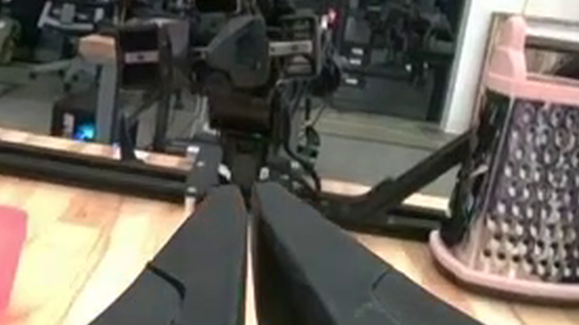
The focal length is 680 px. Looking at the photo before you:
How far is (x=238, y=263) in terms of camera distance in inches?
3.07

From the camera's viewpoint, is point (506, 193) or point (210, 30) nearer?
point (210, 30)

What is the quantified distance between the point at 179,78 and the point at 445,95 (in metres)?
4.83

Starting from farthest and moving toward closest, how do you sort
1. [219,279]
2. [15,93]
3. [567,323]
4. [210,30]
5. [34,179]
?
[15,93]
[34,179]
[567,323]
[210,30]
[219,279]

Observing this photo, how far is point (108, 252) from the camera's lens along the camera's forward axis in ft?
2.06

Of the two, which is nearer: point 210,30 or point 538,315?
point 210,30

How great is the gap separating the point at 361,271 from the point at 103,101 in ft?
7.18

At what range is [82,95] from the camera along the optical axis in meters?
2.72

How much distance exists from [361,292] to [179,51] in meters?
0.54

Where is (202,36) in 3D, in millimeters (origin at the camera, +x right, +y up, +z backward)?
(-79, 113, -602)

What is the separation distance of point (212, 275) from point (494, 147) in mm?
635

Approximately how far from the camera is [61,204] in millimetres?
722

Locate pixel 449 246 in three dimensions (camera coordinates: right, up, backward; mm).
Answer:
(157, -83, -725)

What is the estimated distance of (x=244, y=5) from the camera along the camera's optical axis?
60.9 centimetres

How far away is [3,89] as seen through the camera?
460.4cm

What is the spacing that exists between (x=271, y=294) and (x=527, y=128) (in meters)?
0.61

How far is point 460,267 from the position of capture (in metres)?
0.69

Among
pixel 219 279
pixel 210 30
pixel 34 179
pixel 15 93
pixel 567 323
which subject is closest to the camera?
pixel 219 279

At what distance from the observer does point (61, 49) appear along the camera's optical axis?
16.473 ft

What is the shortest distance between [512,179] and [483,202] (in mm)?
35

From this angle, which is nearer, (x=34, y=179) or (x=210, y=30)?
(x=210, y=30)

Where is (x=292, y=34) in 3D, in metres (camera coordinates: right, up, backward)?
(0.001, 0.120, -0.636)

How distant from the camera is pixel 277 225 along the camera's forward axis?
0.297 feet
